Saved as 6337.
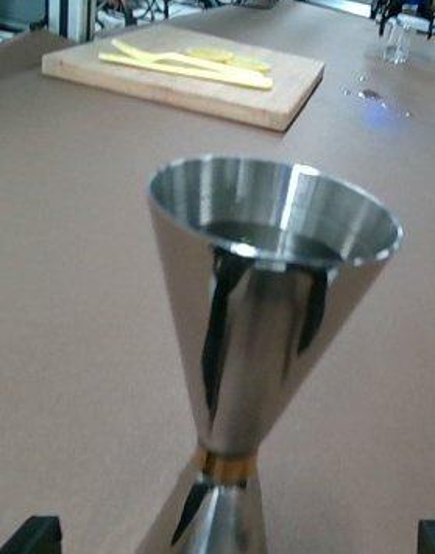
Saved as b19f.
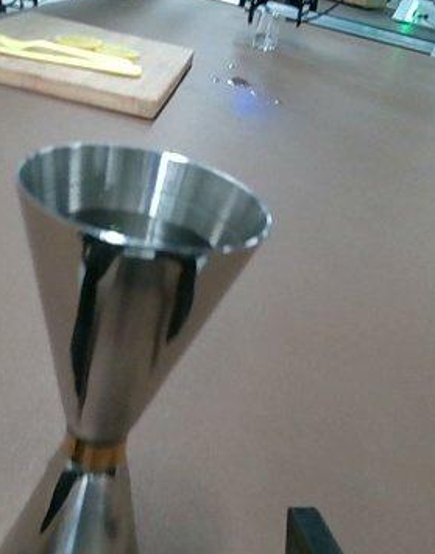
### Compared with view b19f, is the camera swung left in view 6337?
Yes

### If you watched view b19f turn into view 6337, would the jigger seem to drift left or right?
Right

